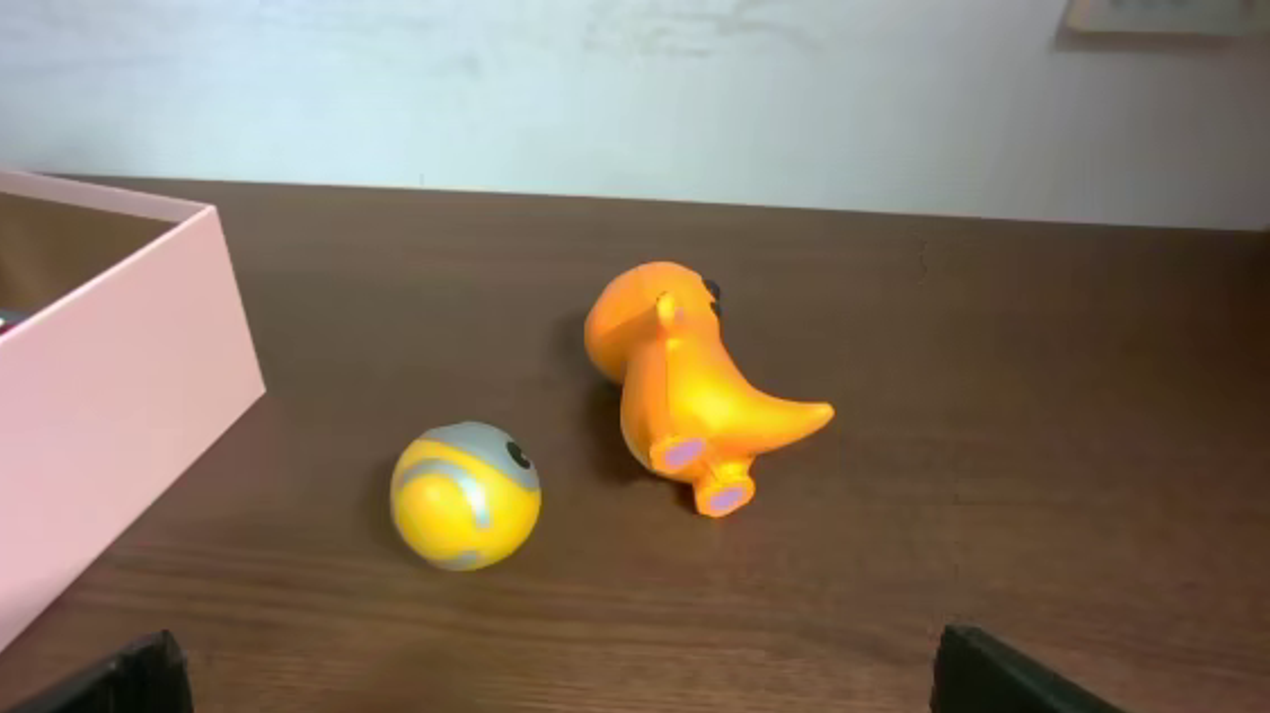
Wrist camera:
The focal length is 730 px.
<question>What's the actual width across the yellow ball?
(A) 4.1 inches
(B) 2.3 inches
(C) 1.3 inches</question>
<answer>B</answer>
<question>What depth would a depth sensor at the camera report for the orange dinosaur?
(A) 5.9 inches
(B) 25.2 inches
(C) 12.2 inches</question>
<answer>C</answer>
